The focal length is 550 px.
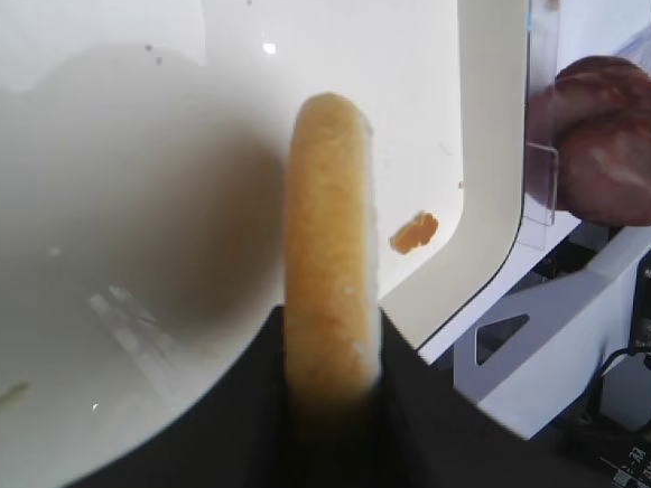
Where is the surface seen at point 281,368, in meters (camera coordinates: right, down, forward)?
(-0.007, 0.020, 0.090)

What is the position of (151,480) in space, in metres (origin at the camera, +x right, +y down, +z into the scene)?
(-0.018, 0.024, 0.058)

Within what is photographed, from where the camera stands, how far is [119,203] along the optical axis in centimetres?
14.1

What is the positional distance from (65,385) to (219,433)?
99mm

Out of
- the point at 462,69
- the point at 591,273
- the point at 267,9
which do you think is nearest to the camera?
the point at 267,9

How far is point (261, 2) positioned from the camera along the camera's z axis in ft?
0.481

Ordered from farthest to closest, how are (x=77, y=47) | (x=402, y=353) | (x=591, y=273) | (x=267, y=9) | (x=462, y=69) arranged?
(x=591, y=273)
(x=462, y=69)
(x=267, y=9)
(x=77, y=47)
(x=402, y=353)

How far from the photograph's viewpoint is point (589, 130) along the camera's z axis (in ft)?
0.724

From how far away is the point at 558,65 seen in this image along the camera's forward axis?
267 mm

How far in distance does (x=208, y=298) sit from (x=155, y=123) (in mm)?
58

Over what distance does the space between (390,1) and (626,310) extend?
32.4cm

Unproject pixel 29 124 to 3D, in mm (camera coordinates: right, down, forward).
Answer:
(-65, -26, 121)

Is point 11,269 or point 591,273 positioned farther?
point 591,273

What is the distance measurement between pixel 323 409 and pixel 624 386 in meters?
0.464

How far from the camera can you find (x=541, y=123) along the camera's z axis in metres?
0.220

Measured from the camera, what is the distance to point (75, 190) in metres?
0.133

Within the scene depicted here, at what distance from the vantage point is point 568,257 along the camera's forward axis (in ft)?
1.295

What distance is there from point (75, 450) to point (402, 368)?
0.116 m

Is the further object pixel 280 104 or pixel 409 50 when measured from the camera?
pixel 409 50

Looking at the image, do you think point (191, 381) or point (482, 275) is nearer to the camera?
point (191, 381)

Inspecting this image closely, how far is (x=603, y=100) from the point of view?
0.221 metres

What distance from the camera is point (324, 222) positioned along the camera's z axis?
8.4cm
